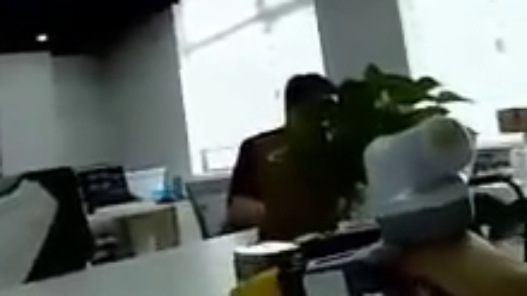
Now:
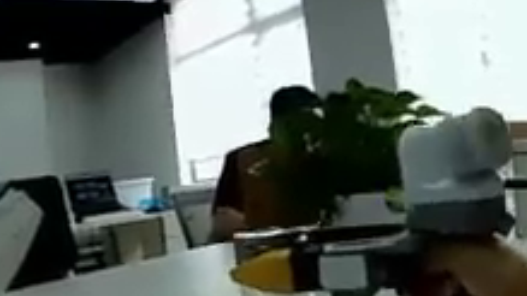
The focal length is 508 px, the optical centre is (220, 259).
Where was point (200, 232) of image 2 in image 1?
[215, 222]
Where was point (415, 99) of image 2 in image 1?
[435, 86]
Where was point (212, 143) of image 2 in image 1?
[225, 132]
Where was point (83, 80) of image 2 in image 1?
[92, 71]
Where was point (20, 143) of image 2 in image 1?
[30, 135]
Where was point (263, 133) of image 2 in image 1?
[279, 121]
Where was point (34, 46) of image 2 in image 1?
[42, 39]
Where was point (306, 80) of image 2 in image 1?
[319, 68]
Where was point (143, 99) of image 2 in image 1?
[153, 90]
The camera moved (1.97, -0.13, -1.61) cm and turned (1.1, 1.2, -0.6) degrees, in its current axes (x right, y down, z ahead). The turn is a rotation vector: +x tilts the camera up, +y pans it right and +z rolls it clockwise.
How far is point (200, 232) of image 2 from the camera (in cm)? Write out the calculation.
In image 1: (215, 222)
Lens distortion: small
Without the rotation = (215, 222) rotated by (-1.1, -1.2, 0.6) degrees = (205, 232)
Shift in x = 205 - 200 = 5 px, too small to triangulate
Depth by eye: about 203.3 cm
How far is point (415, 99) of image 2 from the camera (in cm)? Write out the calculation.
In image 1: (435, 86)
Lens distortion: too large to triangulate
Depth by eye: about 94.8 cm
